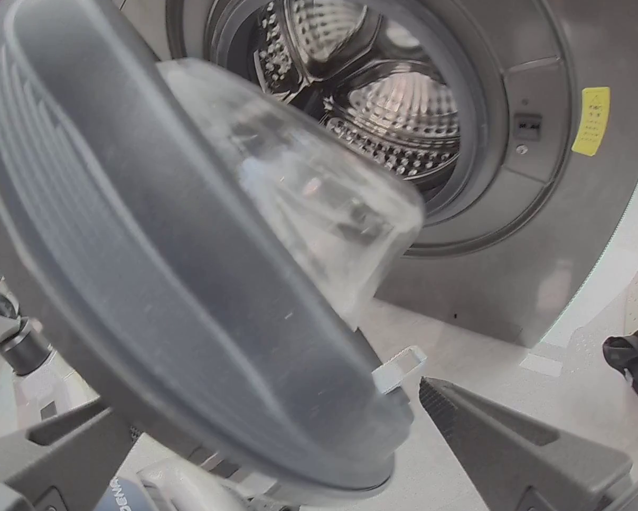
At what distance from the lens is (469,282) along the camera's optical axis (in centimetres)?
38.4

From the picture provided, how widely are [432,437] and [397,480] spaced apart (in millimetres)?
103

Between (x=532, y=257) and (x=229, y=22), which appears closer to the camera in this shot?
(x=229, y=22)

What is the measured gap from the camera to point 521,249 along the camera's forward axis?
273 mm

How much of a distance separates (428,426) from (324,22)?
804mm

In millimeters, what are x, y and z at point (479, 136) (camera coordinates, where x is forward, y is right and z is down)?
(202, 135, -96)

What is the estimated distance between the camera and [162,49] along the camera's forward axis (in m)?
0.269

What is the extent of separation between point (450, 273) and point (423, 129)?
0.296m

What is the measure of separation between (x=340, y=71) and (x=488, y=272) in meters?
0.478

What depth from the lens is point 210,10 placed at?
200 millimetres

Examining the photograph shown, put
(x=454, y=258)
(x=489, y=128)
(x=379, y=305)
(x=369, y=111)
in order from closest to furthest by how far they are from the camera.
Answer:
1. (x=489, y=128)
2. (x=454, y=258)
3. (x=369, y=111)
4. (x=379, y=305)

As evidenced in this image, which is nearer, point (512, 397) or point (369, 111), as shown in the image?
point (512, 397)

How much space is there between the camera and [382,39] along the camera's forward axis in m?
0.405

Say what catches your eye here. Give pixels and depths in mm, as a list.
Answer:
- drum (369,90): 522 mm

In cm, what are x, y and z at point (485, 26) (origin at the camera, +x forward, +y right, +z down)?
(12.9, 11.1, -14.3)

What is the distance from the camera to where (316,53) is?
509mm

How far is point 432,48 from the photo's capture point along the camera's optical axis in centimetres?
16.0

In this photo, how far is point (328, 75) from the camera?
1.761 ft
